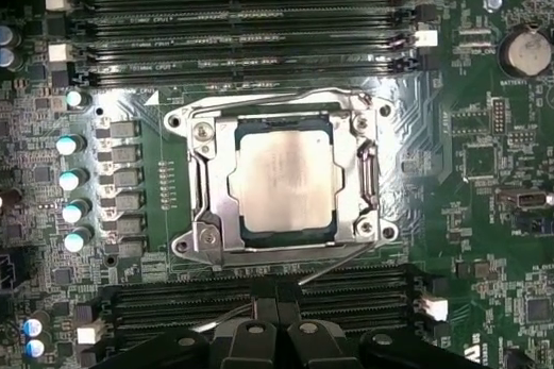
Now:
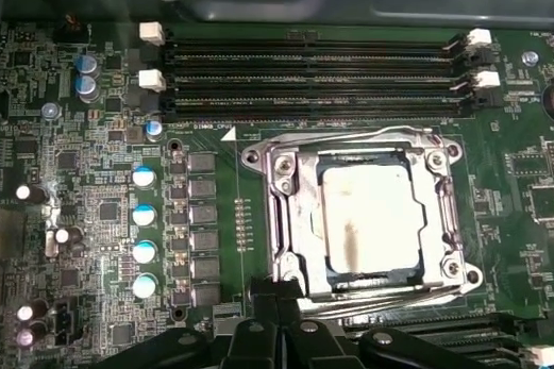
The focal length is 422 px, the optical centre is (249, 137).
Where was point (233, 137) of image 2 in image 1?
[156, 101]
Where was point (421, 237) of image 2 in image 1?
[337, 199]
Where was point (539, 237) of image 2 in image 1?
[465, 195]
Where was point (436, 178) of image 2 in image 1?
[360, 141]
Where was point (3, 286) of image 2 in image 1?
out of view
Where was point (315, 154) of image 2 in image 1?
[234, 120]
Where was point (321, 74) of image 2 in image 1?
[248, 33]
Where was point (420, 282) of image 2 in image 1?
[332, 239]
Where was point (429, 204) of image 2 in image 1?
[348, 167]
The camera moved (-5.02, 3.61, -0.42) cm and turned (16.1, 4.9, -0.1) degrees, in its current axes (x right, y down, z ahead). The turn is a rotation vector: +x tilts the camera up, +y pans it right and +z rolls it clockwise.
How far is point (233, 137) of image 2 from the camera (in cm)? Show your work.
In image 1: (156, 101)
Lens distortion: small
Without the rotation = (156, 101) rotated by (-16.1, -4.9, 0.1) degrees = (115, 221)
Shift in x = 115 - 233 = -118 px
Pixels from centre = 115 - 249 = -134 px
Depth = (focal length · move right - pixels from centre · move ahead) / shift = (422 · (-5.02) - (-134) · (-0.42)) / (-118) = (-2118.44 - 56.28) / (-118) = -2174.72 / (-118) = 18.4 cm
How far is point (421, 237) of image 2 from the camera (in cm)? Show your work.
In image 1: (337, 199)
Lens distortion: small
Without the rotation = (337, 199) rotated by (-16.1, -4.9, 0.1) degrees = (305, 327)
Shift in x = 305 - 421 = -116 px
Pixels from centre = 305 - 249 = 56 px
Depth = (focal length · move right - pixels from centre · move ahead) / shift = (422 · (-5.02) - 56 · (-0.42)) / (-116) = (-2118.44 - (-23.52)) / (-116) = -2094.92 / (-116) = 18.1 cm
